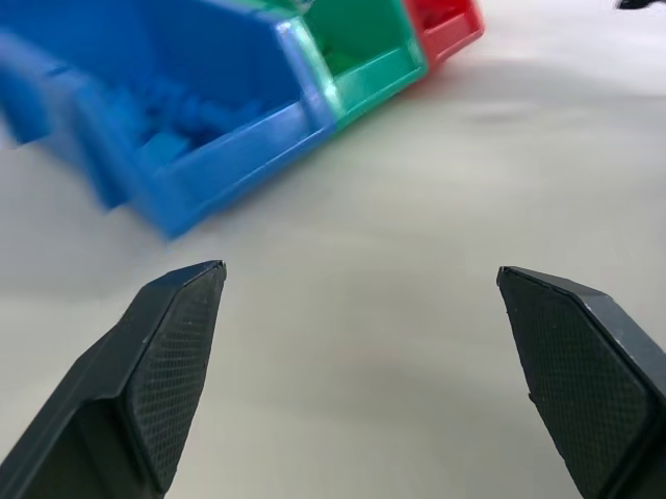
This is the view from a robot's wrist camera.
farther from lens, point column 557, row 419 or point column 359, row 89 = point column 359, row 89
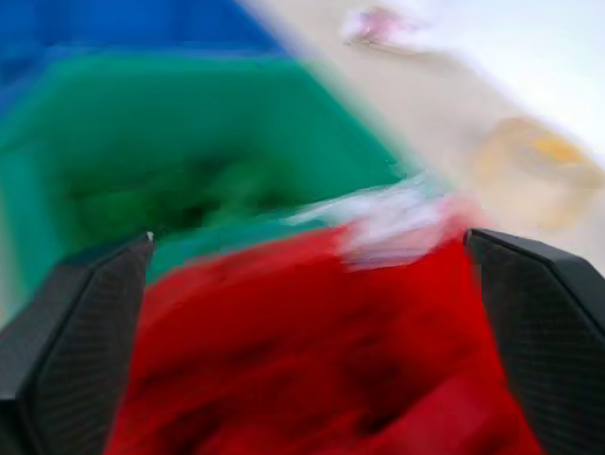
farther from lens, point column 18, row 240 or point column 195, row 221 = point column 195, row 221
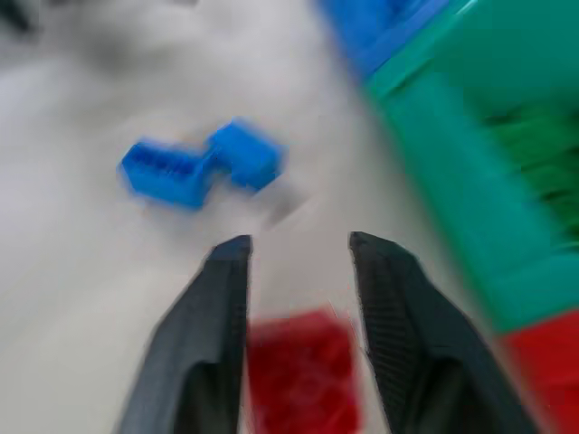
farther from lens, point column 402, row 271 or point column 517, row 248 = point column 517, row 248
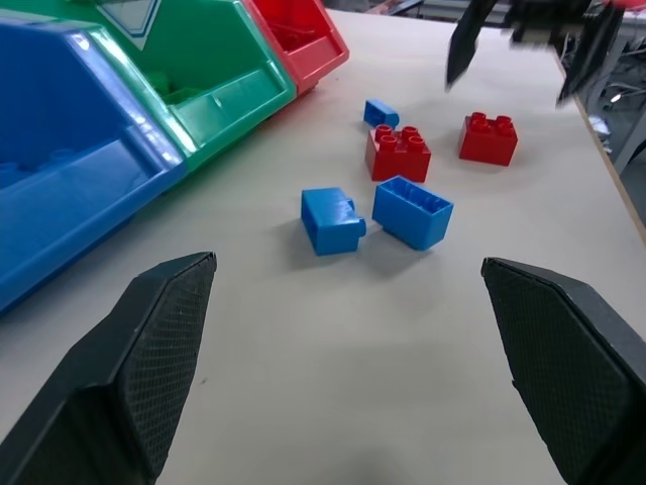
farther from lens, point column 133, row 332 or point column 198, row 129 = point column 198, row 129
